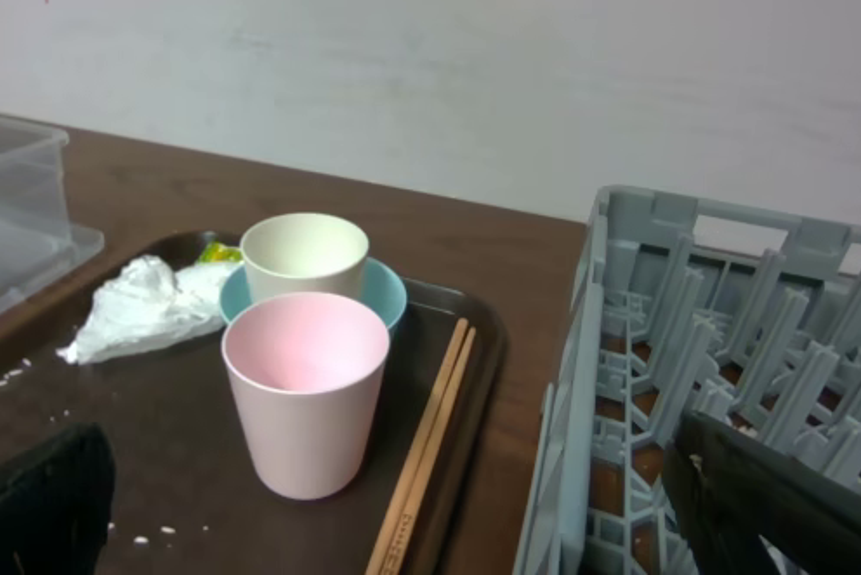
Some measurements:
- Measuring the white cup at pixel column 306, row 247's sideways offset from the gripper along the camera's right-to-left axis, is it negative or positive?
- Positive.
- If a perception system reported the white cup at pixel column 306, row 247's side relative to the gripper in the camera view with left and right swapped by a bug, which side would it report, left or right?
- Right.
